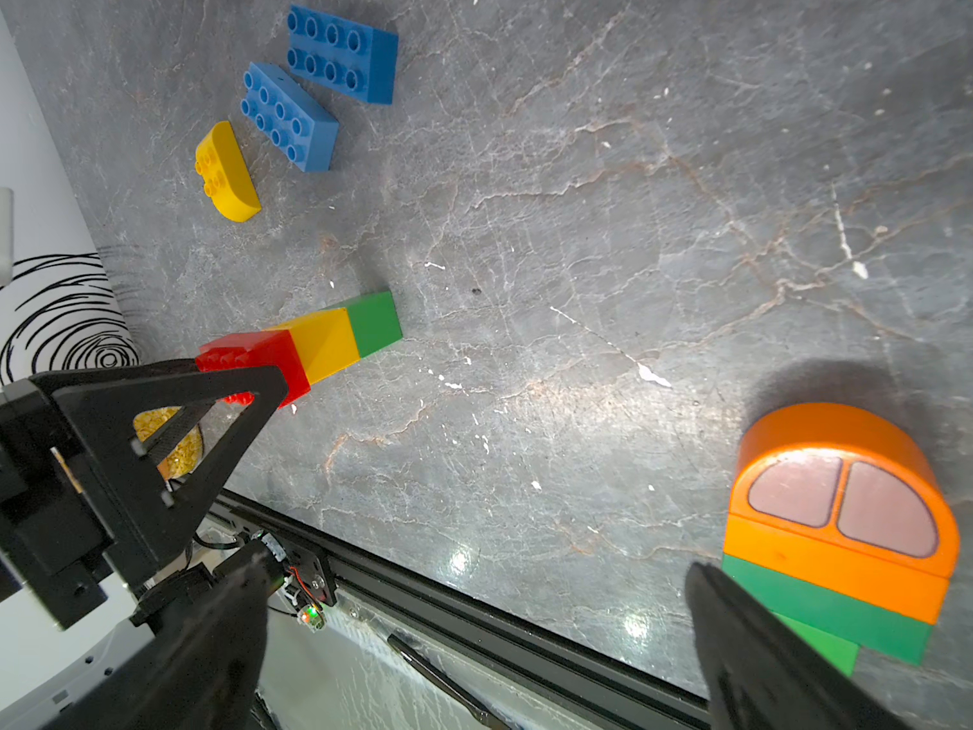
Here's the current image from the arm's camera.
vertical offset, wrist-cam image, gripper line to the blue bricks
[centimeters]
up 8.7
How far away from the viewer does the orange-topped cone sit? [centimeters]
15.5
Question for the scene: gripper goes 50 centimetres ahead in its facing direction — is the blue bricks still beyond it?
no
